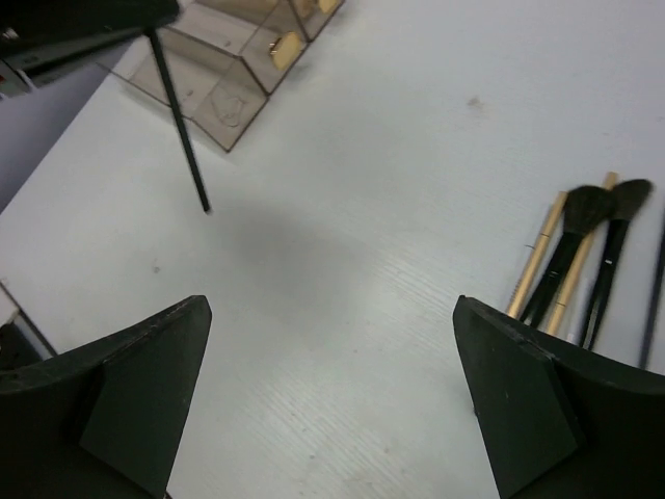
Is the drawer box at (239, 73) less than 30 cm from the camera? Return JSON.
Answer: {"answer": false}
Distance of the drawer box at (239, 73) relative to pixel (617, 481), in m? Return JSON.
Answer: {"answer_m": 0.421}
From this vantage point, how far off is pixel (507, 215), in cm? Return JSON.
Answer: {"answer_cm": 32.9}
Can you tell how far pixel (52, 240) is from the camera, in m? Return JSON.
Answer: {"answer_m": 0.495}
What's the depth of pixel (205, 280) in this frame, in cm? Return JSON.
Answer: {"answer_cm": 40.3}
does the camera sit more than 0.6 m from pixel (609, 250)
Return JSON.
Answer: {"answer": false}
